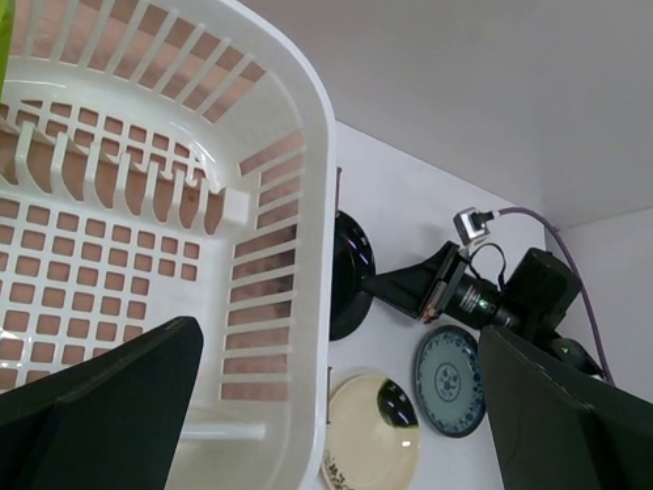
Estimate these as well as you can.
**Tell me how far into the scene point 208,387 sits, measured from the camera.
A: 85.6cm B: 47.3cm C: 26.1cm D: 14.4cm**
B

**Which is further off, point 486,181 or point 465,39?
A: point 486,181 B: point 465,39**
A

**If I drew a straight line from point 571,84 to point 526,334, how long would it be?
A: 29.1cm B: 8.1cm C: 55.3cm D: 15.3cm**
A

